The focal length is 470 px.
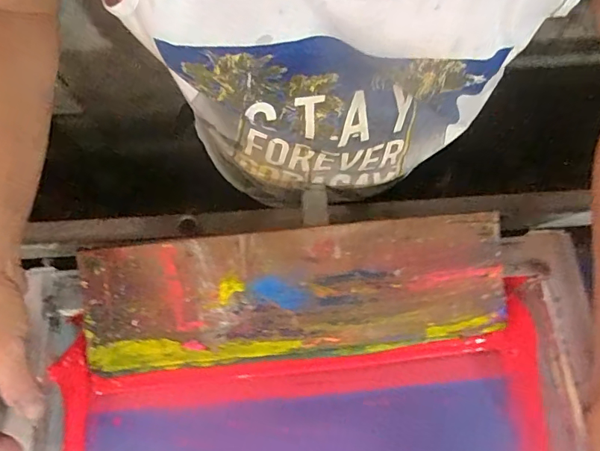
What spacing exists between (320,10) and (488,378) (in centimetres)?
35.3

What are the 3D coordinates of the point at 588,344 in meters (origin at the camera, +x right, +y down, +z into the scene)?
(0.253, 0.104, 0.413)

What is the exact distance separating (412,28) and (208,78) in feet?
0.47

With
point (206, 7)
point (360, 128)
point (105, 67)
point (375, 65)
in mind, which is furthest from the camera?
point (105, 67)

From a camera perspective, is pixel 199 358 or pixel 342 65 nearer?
pixel 342 65

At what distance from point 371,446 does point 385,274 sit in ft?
0.50

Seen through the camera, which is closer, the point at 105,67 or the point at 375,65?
the point at 375,65

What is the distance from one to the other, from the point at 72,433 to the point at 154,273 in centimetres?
15.9

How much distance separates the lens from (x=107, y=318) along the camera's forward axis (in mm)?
420

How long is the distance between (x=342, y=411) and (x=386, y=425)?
4.1 centimetres

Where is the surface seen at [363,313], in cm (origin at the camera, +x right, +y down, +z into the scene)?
(5.7, 8.0, 42.7)

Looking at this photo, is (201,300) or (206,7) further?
(201,300)

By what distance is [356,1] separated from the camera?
277 mm

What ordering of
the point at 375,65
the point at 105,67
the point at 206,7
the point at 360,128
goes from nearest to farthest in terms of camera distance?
the point at 206,7
the point at 375,65
the point at 360,128
the point at 105,67

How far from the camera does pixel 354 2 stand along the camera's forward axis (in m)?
0.28

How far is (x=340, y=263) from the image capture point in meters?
0.42

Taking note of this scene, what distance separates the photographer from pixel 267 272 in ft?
1.39

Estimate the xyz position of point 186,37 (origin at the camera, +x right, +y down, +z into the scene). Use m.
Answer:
(-0.074, -0.122, 0.306)

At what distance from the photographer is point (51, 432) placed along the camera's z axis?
41.5cm

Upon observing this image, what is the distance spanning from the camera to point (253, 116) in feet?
1.22

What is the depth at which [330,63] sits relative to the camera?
33.4 centimetres

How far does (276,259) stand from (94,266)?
0.16 metres

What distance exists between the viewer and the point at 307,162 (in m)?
0.44
